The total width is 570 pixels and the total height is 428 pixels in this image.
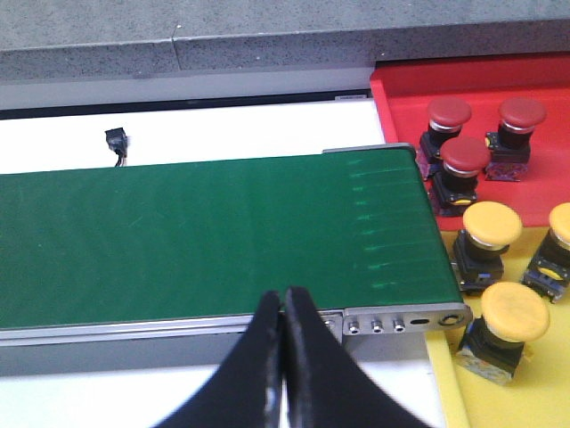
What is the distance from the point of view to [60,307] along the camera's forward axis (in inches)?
11.52

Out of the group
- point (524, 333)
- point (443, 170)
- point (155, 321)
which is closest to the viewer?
point (524, 333)

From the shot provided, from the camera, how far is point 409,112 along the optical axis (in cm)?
51.3

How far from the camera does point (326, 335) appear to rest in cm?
8.8

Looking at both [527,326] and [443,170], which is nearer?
[527,326]

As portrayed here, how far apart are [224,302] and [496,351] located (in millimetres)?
177

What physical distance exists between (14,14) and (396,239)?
0.53m

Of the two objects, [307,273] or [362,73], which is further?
[362,73]

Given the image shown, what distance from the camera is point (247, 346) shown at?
84 millimetres

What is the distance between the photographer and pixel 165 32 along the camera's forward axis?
0.48m

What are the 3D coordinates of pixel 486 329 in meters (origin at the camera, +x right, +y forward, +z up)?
(0.128, 0.276, -0.078)

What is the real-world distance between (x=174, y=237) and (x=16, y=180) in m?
0.16

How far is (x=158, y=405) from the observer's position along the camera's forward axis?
0.31 metres

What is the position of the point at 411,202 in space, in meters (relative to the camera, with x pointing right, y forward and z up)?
(0.098, 0.334, 0.001)

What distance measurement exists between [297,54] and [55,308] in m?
0.35

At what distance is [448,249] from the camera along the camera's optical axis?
1.189 ft

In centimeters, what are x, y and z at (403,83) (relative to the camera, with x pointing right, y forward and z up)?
(14.2, 52.0, 14.2)

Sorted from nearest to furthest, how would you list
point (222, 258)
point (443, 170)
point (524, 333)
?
point (524, 333)
point (222, 258)
point (443, 170)

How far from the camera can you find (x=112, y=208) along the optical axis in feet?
1.14

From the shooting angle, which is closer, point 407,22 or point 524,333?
point 524,333

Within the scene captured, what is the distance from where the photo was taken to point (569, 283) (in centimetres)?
35.4

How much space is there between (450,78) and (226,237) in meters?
0.35

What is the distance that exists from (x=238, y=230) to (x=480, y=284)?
187 millimetres
